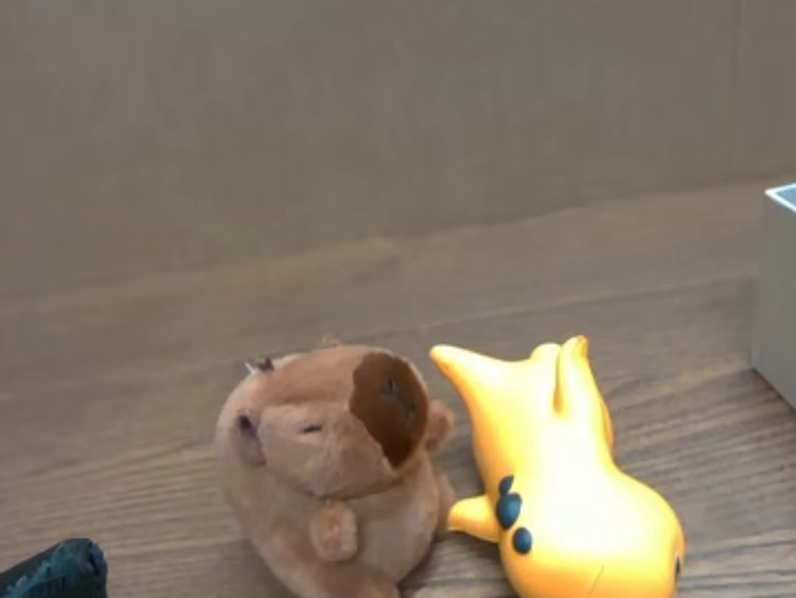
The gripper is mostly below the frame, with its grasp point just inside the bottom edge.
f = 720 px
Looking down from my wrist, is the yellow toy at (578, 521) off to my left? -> no
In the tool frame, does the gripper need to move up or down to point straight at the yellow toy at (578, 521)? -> down
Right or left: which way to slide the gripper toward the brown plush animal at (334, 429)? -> left
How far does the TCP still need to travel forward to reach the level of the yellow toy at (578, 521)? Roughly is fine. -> 11 cm
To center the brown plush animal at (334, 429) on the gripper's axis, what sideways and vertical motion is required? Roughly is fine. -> left by 4 cm, down by 7 cm
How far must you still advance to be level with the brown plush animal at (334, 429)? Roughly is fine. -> 13 cm
